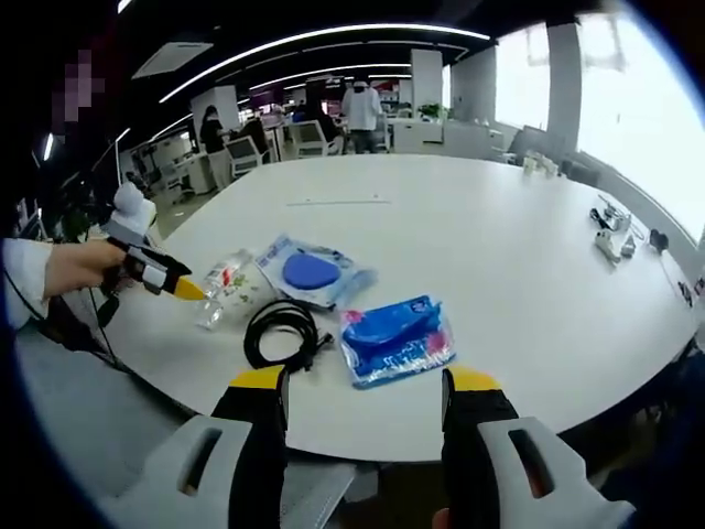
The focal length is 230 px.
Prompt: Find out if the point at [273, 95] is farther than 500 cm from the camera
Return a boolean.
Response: false

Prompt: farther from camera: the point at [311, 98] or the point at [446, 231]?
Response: point at [311, 98]

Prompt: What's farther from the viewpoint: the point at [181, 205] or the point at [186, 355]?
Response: point at [181, 205]

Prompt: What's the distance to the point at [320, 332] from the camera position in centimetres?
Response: 30.4

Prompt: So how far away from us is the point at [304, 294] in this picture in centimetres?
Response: 35.4

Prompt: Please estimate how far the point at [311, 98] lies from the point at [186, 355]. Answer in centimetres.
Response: 329.5

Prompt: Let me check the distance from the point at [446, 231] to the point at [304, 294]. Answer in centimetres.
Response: 32.1

